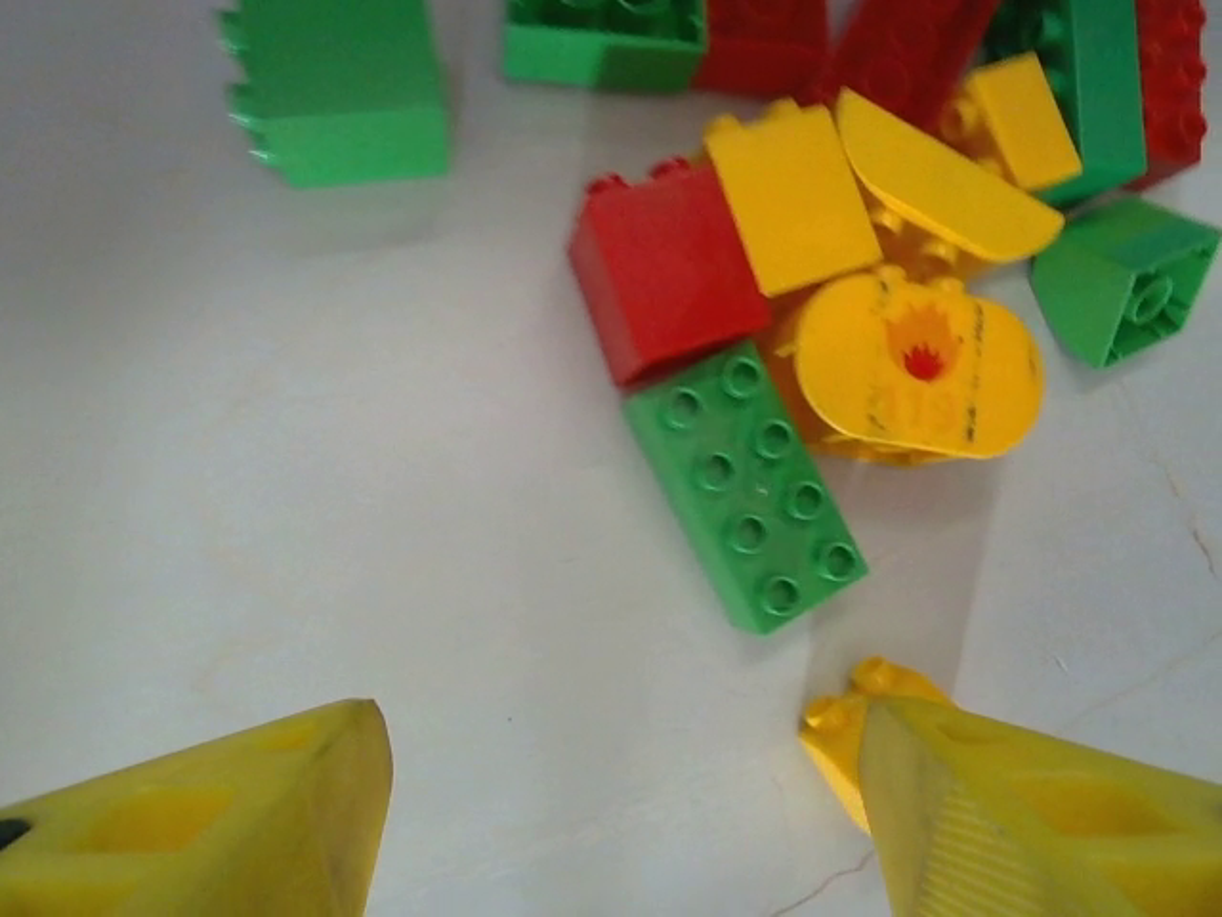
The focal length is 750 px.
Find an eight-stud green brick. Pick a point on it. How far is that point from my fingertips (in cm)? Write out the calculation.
Where the fingertips would meet: pixel (624, 737), depth ≈ 9.4 cm
Eight-stud green brick: pixel (745, 488), depth ≈ 17.3 cm
Forward = object depth - fingertip depth = 17.3 - 9.4 = 7.9 cm
Right of the fingertips ≈ 2.9 cm
Down from the fingertips ≈ -2.8 cm
Straight-line distance = √(forward² + right² + down²) = √(7.9² + 2.9² + (-2.8)²) = 8.9 cm
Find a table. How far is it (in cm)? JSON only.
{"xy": [287, 480], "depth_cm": 17.3}
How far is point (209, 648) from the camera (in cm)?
16.7
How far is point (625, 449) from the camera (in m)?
0.189
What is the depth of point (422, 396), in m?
0.181
